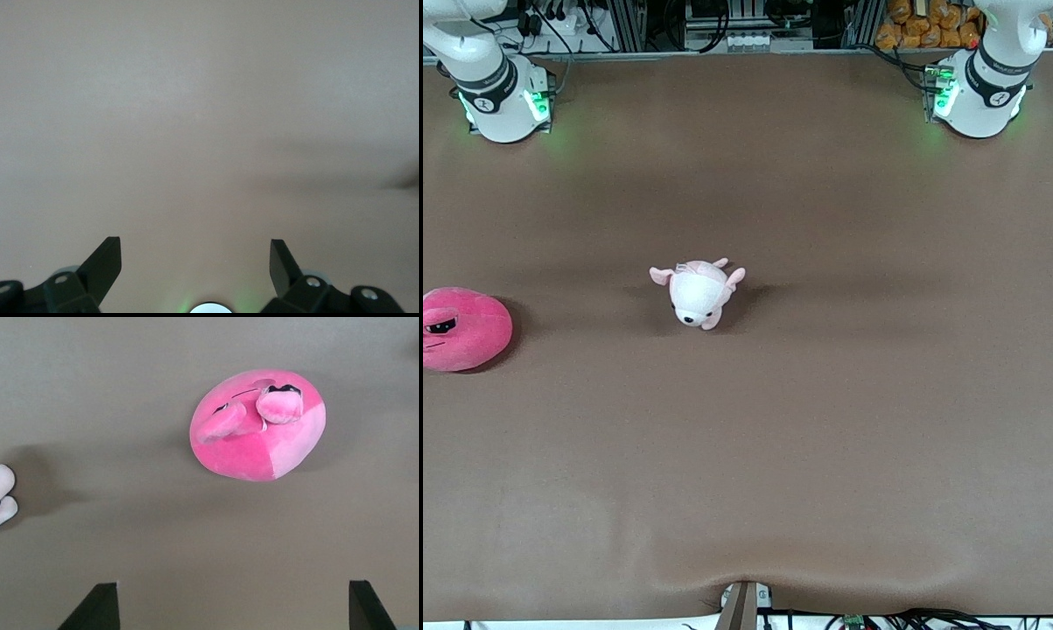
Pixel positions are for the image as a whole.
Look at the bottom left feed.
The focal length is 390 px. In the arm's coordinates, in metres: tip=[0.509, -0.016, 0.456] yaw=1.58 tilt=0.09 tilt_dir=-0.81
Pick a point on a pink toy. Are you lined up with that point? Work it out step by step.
Pink toy: at (258, 425)
Where the gripper would land: (266, 449)
Error right in the image ≈ -0.008 m
Error up in the image ≈ 0.030 m
Image right, in the arm's axes = (cos(yaw), sin(yaw)) = (cos(1.58), sin(1.58)) = (-0.009, 1.000)
Image up, in the arm's axes = (-sin(yaw), cos(yaw)) = (-1.000, -0.009)
Move = error right × image right + error up × image up = -0.008 × (-0.009, 1.000) + 0.030 × (-1.000, -0.009) = (-0.030, -0.008) m
Target = tip + move = (0.509, -0.016) + (-0.030, -0.008) = (0.479, -0.024) m
Distance to move = √((-0.030)² + (-0.008)²) = 0.031 m
Lined up (within 0.02 m)? 0.031 ≥ 0.02, so no
